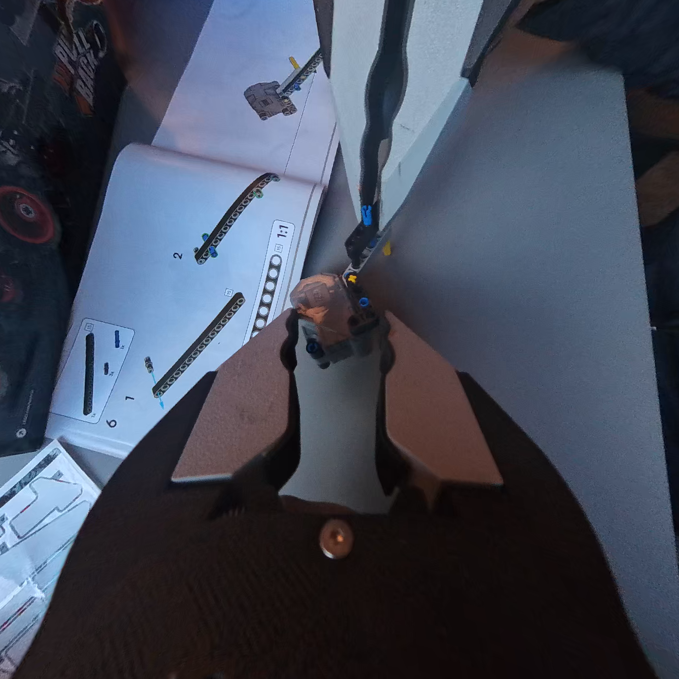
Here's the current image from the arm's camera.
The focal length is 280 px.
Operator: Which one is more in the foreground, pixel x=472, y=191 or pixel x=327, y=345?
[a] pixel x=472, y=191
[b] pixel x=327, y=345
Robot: b
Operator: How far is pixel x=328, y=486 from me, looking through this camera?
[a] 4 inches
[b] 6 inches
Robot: b
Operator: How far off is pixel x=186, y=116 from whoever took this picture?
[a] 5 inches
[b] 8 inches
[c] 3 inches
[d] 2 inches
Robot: b
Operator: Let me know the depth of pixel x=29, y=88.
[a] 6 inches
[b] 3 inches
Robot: a
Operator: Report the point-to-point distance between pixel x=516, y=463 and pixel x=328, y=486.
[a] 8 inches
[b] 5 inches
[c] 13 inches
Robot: b
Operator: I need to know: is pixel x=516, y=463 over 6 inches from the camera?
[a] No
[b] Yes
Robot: a
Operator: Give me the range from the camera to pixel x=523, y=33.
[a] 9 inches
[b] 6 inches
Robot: a
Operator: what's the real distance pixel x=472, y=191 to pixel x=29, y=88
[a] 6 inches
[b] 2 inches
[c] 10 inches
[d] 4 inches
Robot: c
